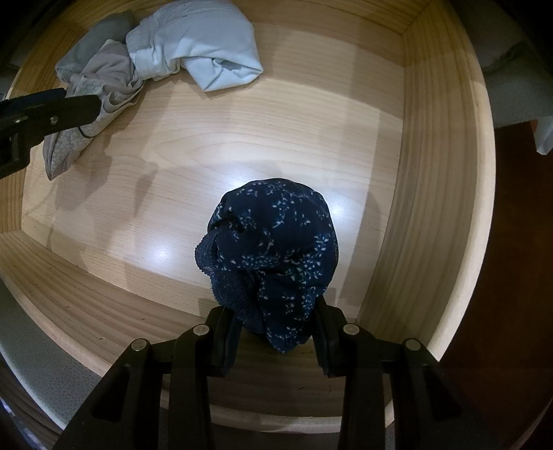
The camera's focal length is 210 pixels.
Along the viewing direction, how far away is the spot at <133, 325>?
9 cm
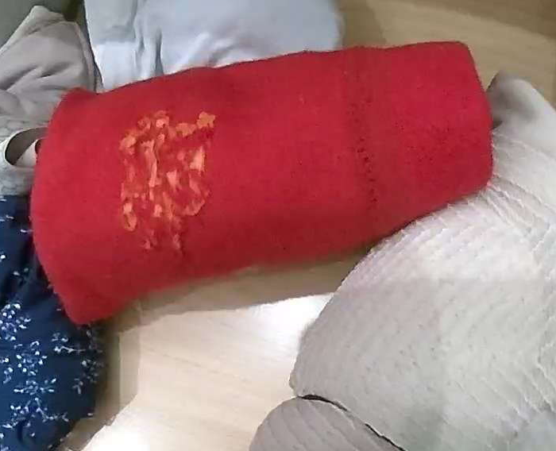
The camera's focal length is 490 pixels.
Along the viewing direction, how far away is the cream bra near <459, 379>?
8 cm
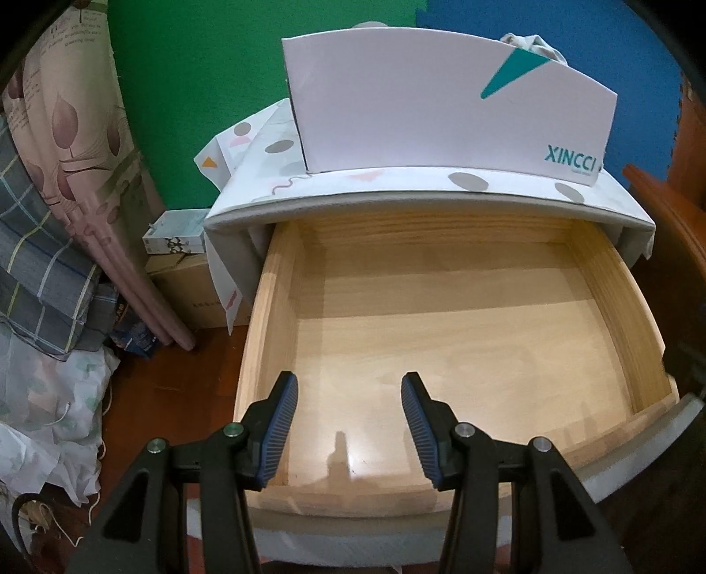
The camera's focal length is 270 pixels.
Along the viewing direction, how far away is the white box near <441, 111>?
14 cm
